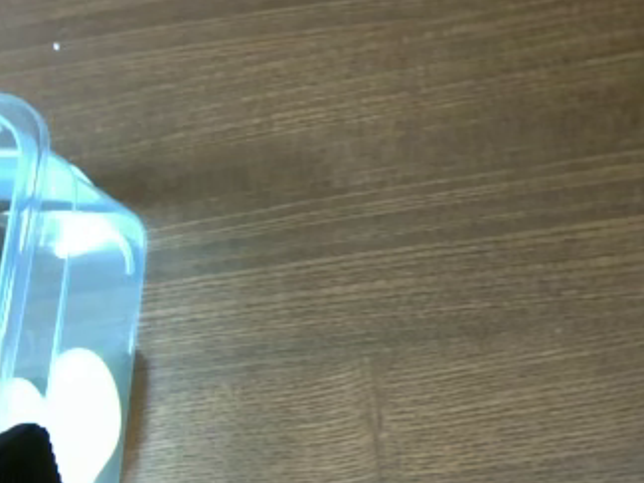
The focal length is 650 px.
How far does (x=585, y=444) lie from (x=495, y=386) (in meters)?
0.039

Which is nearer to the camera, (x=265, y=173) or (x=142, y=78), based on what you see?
(x=265, y=173)

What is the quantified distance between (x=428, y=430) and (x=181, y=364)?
0.347ft

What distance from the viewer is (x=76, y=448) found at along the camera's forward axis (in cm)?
27.8

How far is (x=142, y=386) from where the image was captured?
278 millimetres

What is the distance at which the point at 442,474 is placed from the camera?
248 mm

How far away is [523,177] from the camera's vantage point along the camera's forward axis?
267 millimetres

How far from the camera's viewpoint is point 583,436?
0.241 metres

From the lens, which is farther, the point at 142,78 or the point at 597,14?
the point at 142,78

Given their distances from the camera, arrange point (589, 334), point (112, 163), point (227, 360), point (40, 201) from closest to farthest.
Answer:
point (40, 201) < point (589, 334) < point (227, 360) < point (112, 163)

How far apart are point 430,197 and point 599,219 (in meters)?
0.070

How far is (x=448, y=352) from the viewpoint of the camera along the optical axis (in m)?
0.257

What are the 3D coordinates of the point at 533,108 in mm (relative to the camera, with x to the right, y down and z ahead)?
(92, -58, 273)

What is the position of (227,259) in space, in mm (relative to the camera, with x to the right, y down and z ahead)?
(-40, 8, 283)

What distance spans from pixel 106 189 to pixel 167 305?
0.063 metres

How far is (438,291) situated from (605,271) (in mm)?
68

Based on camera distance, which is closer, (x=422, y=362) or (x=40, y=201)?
(x=40, y=201)

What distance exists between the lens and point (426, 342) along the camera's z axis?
26.0cm

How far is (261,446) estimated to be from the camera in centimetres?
26.3

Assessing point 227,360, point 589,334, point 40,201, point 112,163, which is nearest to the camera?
point 40,201

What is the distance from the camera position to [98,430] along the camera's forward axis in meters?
0.277

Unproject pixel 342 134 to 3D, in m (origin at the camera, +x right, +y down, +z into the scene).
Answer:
(0.010, -0.048, 0.286)

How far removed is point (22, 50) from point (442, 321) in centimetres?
24.4
